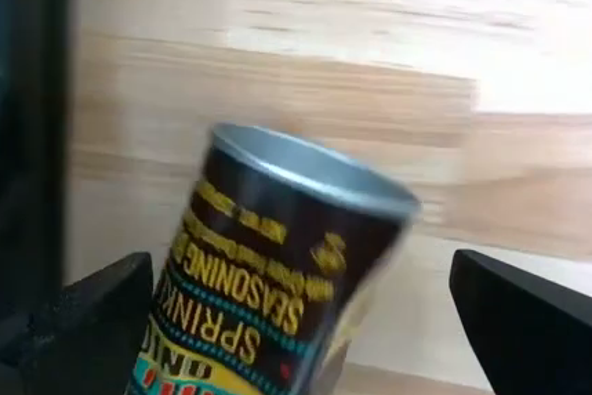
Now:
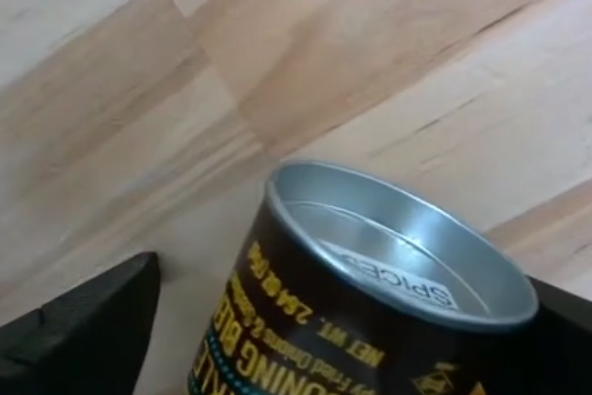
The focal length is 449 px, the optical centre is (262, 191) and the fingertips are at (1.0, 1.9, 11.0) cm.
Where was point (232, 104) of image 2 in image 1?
[450, 181]
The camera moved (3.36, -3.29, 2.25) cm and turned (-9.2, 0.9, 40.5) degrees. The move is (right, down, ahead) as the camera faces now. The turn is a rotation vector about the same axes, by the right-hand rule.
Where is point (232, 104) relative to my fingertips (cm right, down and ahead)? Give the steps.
Same point in image 1: (450, 181)
Lens distortion: small
Without the rotation = (450, 181) rotated by (9.2, -0.9, -40.5) degrees = (371, -8)
Disparity in x = 371 - 232 = 139 px
Pixels from centre = 371 - 262 = 109 px
Depth = (focal length × move right - pixels from centre × move ahead) / disparity = (449 × 3.36 - 109 × 2.25) / 139 = (1508.64 - 245.25) / 139 = 1263.39 / 139 = 9.1 cm
Right of the camera = (x - centre x) × depth / focal length = (232 - 262) × 9.1 / 449 = -0.6 cm
Down from the camera = (y - centre y) × depth / focal length = (104 - 191) × 9.1 / 449 = -1.8 cm
Offset = (right, down, depth) - fingertips = (-0.6, -1.8, 9.1) - (1.0, 1.9, 11.0) = (-1.6, -3.7, -1.9) cm
Is that point where the fingertips would close? no
